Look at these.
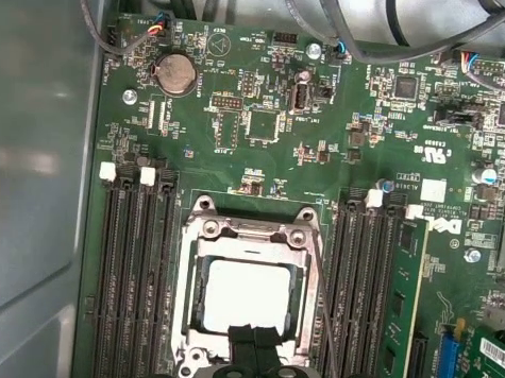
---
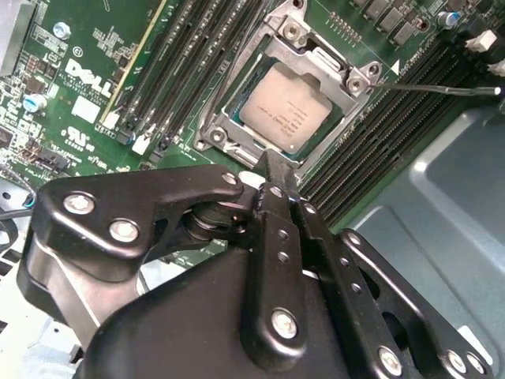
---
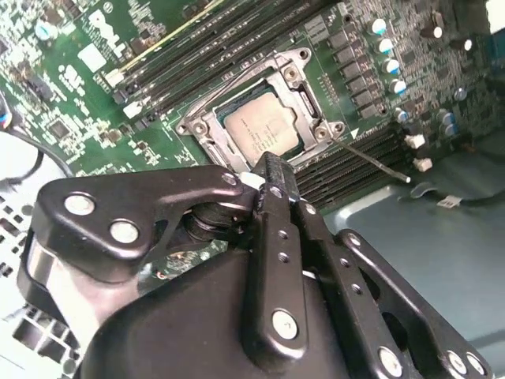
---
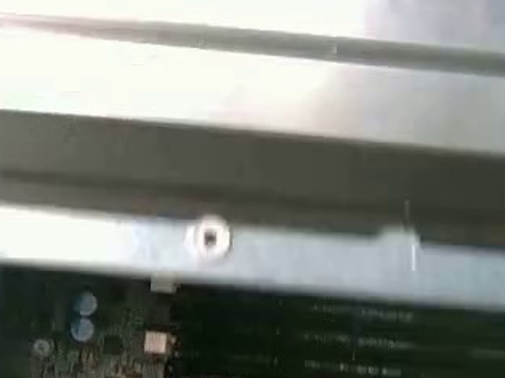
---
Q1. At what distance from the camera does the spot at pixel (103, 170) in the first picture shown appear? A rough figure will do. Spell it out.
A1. Twenty-one centimetres

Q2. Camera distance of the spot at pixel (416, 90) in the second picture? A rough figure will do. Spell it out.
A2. Eighteen centimetres

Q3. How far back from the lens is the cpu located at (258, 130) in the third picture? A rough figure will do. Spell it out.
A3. Twenty-two centimetres

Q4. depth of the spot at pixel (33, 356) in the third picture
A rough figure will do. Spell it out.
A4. Twenty-two centimetres

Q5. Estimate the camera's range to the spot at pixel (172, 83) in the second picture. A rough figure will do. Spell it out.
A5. Eighteen centimetres

